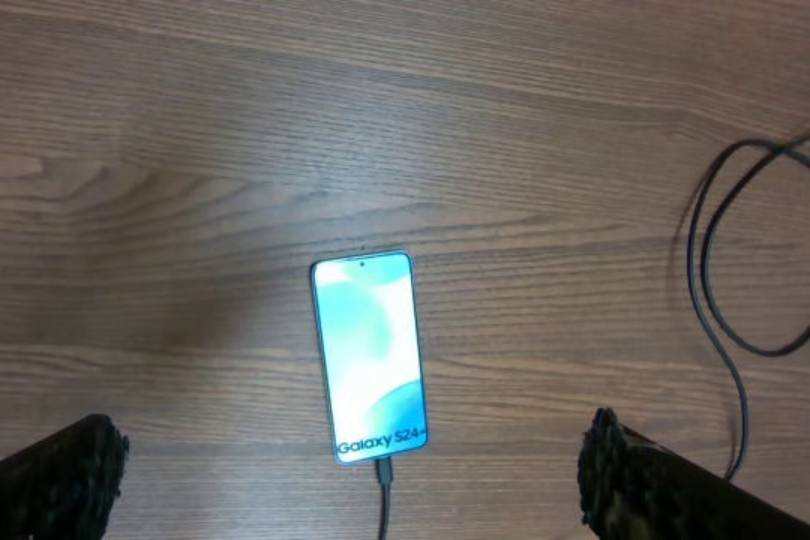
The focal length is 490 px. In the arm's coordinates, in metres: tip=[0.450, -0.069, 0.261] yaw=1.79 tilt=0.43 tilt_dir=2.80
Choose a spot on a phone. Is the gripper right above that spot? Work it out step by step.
Phone: at (362, 284)
Spot straight below the gripper: (266, 282)
Offset right in the image ≈ 0.069 m
Offset up in the image ≈ -0.001 m
Image right, in the arm's axes = (cos(yaw), sin(yaw)) = (cos(1.79), sin(1.79)) = (-0.217, 0.976)
Image up, in the arm's axes = (-sin(yaw), cos(yaw)) = (-0.976, -0.217)
Move = offset right * image right + offset up * image up = 0.069 * (-0.217, 0.976) + (-0.001) * (-0.976, -0.217) = (-0.014, 0.068) m
Goal = tip + move = (0.450, -0.069) + (-0.014, 0.068) = (0.436, -0.001) m
Length of the move = sqrt((-0.014)^2 + 0.068^2) = 0.069 m
Lined up (within 0.02 m)? 0.069 >= 0.02, so no
